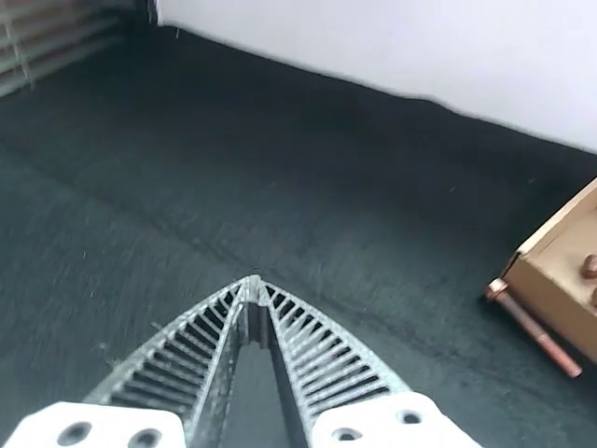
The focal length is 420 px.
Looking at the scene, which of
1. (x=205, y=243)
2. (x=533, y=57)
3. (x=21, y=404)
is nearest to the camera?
(x=21, y=404)

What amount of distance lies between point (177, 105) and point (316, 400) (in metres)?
0.407

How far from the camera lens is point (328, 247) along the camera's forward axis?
1.081 ft

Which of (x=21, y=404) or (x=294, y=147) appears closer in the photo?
(x=21, y=404)

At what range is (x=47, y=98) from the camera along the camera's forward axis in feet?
1.426

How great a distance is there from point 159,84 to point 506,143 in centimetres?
38.0

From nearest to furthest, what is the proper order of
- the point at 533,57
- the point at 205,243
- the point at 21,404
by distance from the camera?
the point at 21,404
the point at 205,243
the point at 533,57

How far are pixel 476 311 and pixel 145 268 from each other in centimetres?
23.7

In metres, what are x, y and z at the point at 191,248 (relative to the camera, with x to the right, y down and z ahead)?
(-0.073, 0.023, 0.317)

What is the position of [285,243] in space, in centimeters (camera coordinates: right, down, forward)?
(-0.3, 2.0, 32.9)

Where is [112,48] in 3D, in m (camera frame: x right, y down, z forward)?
(-0.215, -0.206, 0.516)

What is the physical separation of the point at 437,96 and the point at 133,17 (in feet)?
1.410

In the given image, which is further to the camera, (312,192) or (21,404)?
(312,192)

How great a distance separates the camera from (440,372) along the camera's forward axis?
269mm

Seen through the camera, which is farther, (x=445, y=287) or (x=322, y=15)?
(x=322, y=15)

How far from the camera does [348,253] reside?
0.328 meters

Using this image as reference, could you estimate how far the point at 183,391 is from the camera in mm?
87

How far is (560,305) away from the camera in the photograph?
0.936 ft

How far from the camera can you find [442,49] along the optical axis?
1.556 ft

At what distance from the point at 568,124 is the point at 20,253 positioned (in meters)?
0.529

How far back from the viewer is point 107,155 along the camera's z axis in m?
0.380

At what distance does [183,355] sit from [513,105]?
1.601ft

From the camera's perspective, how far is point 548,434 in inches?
9.84
